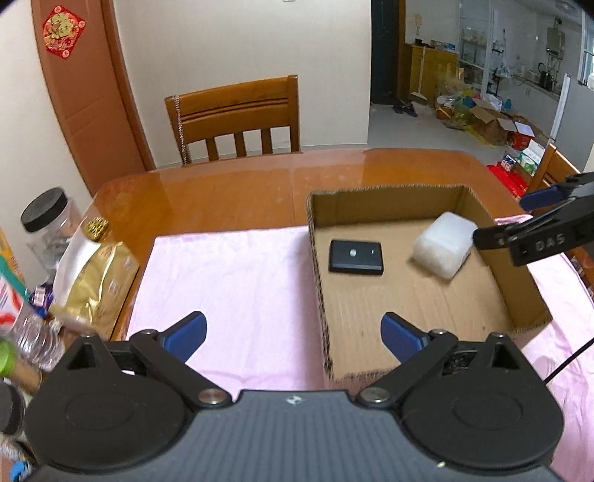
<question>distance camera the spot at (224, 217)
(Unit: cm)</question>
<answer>44.5 centimetres.</answer>
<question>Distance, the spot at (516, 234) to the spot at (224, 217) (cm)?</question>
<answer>40.5 centimetres.</answer>
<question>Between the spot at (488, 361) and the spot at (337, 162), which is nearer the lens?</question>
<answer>The spot at (488, 361).</answer>
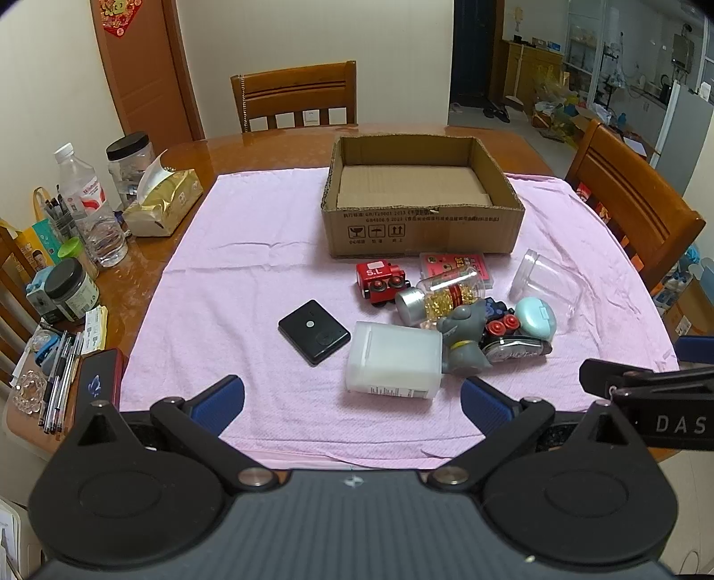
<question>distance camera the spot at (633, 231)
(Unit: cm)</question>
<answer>46.7 centimetres.</answer>
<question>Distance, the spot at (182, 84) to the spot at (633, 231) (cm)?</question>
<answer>245.8 centimetres.</answer>
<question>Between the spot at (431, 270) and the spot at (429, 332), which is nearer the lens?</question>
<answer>The spot at (429, 332).</answer>
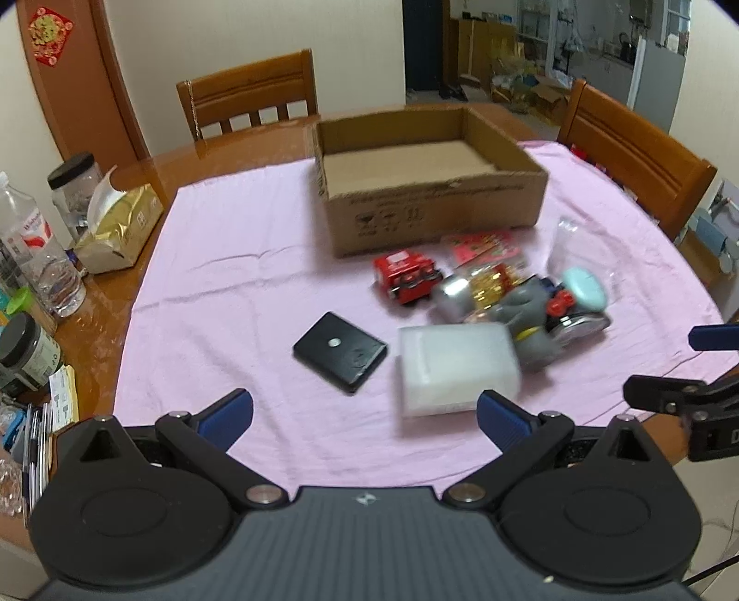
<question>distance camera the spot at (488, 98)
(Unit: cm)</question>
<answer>297.1 centimetres.</answer>
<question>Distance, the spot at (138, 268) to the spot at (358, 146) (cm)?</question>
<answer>37.2 centimetres.</answer>
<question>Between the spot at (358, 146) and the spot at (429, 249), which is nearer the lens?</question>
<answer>The spot at (429, 249).</answer>
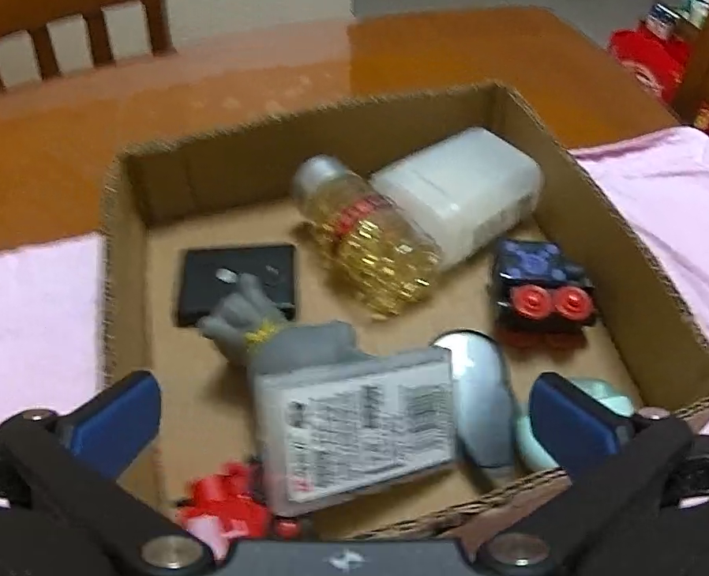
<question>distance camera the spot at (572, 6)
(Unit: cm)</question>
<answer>234.3 centimetres.</answer>
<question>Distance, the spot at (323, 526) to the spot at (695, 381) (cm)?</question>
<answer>17.4 centimetres.</answer>
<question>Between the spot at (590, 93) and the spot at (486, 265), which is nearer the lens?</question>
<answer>The spot at (486, 265).</answer>
